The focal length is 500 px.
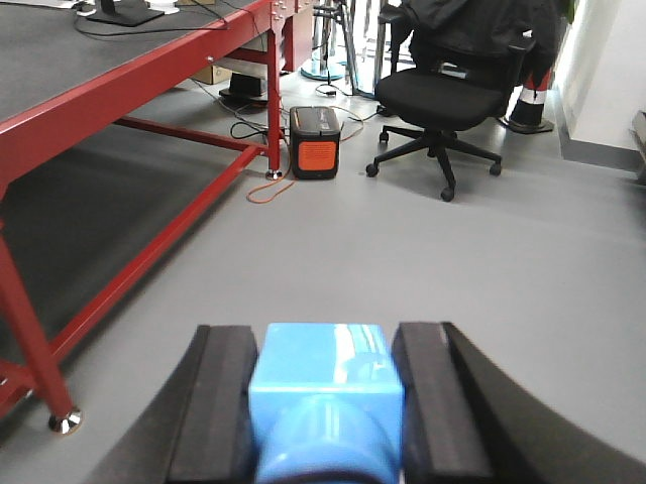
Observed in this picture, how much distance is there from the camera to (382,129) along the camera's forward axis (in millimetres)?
2762

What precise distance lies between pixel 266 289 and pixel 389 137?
4.076ft

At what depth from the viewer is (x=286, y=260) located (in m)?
1.840

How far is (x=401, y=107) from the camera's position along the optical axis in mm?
2074

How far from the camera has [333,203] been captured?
216.1cm

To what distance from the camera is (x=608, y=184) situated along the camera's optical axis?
2.368 m

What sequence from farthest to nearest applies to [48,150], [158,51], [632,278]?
[632,278] > [158,51] > [48,150]

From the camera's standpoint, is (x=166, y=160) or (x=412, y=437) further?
(x=166, y=160)

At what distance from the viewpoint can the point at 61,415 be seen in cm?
124.0

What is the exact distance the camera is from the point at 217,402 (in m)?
0.087

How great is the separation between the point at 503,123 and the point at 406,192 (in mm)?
1007

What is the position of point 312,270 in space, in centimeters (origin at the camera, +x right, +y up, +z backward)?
(-2.5, -16.1, -179.9)

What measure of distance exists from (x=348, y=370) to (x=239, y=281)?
5.510 feet

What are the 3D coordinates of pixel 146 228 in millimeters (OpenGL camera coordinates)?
(-673, -9, -1968)

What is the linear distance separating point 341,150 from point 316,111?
0.953 feet

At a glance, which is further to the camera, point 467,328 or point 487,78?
point 487,78

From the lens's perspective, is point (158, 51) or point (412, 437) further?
point (158, 51)

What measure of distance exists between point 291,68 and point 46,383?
159.8 cm

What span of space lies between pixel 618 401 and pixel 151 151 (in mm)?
2145

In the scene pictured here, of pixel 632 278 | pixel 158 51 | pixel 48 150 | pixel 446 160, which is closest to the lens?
pixel 48 150

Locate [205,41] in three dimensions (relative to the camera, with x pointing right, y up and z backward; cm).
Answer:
(-32.9, 53.6, -146.3)

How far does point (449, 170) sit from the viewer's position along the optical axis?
7.230 ft

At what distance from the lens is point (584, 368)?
1.499 m
